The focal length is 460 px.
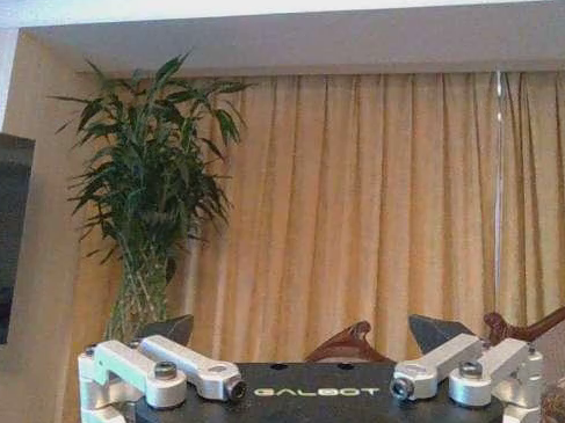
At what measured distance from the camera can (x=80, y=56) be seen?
2.656 metres

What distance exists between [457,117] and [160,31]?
172.5 centimetres

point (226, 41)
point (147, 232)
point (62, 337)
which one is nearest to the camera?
point (147, 232)

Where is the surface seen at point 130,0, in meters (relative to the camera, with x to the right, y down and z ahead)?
(-0.754, -1.048, 2.263)

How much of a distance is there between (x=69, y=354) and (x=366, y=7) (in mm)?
2573

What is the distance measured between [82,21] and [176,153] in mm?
863

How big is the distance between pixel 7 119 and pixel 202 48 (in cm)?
107.1

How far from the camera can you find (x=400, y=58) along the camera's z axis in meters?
2.499

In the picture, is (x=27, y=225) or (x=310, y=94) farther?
(x=310, y=94)

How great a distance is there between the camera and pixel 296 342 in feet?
8.564

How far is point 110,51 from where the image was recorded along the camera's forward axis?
2574mm

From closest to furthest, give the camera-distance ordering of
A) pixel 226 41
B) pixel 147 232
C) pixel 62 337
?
1. pixel 147 232
2. pixel 226 41
3. pixel 62 337

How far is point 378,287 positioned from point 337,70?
4.295 feet

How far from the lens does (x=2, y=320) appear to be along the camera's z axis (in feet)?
6.588

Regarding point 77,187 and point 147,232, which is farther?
point 77,187

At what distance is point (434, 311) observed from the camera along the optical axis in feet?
8.090

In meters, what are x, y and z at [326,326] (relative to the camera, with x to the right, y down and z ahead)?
(0.251, 0.654, 2.591)

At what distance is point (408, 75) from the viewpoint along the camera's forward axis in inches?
109.20

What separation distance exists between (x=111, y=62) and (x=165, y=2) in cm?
66.5

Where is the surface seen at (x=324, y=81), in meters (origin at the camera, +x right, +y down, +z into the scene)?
(0.261, -0.811, 2.864)

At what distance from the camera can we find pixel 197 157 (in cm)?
232.0

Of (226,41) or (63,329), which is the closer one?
(226,41)

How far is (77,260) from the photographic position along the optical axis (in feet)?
9.468
